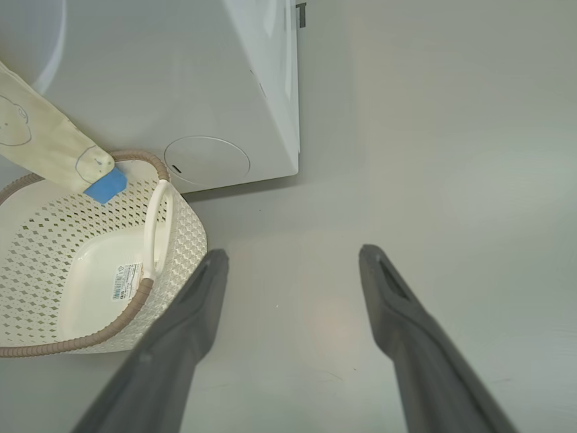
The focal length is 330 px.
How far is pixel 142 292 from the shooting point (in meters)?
0.313

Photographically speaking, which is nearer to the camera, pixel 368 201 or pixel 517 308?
pixel 517 308

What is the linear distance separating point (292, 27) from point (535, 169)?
1.565 ft

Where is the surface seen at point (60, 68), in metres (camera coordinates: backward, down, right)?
(-0.323, -0.139, -0.214)

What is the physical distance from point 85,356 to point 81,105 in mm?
350

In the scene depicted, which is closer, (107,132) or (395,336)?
(395,336)

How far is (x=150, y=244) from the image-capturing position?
12.87 inches

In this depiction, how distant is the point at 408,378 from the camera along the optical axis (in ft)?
0.240

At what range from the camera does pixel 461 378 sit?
0.066 metres

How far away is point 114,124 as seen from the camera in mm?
389

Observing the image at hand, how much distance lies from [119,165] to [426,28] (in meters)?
0.559

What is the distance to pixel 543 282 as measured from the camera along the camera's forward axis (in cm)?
36.2

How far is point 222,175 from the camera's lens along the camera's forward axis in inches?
18.88

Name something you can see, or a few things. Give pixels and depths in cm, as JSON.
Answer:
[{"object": "basket", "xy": [66, 345], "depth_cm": 31.2}]

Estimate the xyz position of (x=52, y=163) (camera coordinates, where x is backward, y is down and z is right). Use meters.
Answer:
(-0.408, -0.063, -0.283)

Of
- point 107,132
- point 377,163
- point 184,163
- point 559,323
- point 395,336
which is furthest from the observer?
point 377,163

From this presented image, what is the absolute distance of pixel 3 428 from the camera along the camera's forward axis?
1.500 feet

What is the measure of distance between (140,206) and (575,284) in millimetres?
568
